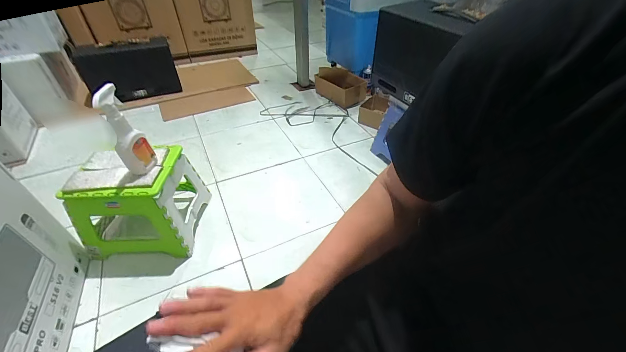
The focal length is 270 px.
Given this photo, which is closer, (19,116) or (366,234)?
(366,234)

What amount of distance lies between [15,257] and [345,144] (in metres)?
1.165

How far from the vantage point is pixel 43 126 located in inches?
55.15

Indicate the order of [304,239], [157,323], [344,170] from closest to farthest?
[157,323] → [304,239] → [344,170]

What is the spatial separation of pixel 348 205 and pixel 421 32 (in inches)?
27.48

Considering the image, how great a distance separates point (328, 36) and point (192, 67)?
105.3cm

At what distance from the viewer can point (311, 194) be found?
3.683ft

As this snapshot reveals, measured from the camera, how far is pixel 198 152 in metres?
1.350

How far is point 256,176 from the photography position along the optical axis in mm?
1179

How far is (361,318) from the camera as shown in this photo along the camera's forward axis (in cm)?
40.8

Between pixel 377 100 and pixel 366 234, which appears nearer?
pixel 366 234

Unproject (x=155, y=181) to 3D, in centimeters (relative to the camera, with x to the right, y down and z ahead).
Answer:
(-44.3, 1.5, 77.2)

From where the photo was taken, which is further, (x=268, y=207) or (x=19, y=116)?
(x=19, y=116)

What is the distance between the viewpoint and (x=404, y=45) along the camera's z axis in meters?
1.024

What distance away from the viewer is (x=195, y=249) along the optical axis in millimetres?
902

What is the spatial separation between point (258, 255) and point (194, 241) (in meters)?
0.227

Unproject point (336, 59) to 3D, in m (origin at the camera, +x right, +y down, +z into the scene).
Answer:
(0.170, -0.842, 1.988)

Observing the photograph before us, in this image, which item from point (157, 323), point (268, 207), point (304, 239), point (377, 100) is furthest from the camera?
point (377, 100)

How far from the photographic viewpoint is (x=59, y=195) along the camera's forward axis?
0.721m

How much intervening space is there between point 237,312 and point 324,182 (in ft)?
2.881

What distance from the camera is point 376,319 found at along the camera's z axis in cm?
40.3

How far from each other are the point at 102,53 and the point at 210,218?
1.306 meters

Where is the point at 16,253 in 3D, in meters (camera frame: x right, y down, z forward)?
(-0.671, 0.175, 0.622)
